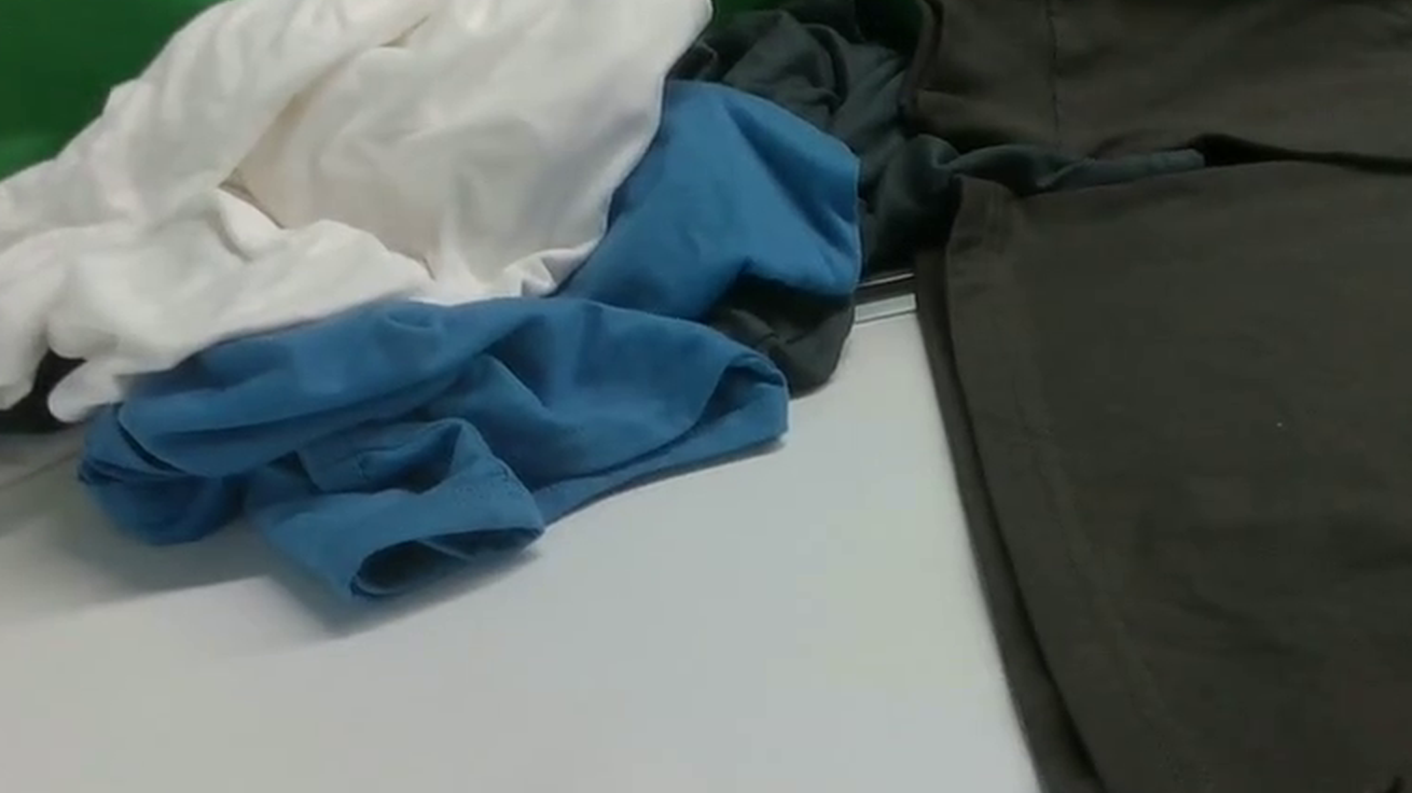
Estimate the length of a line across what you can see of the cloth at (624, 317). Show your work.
Actual size ~ 20.8 cm
Opposite edges: (259, 526), (854, 187)
Size in pixels = sqrt((854 - 259)**2 + (526 - 187)**2) = 685 px
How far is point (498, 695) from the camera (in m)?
0.41
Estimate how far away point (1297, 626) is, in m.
0.38
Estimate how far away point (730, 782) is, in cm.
36.8
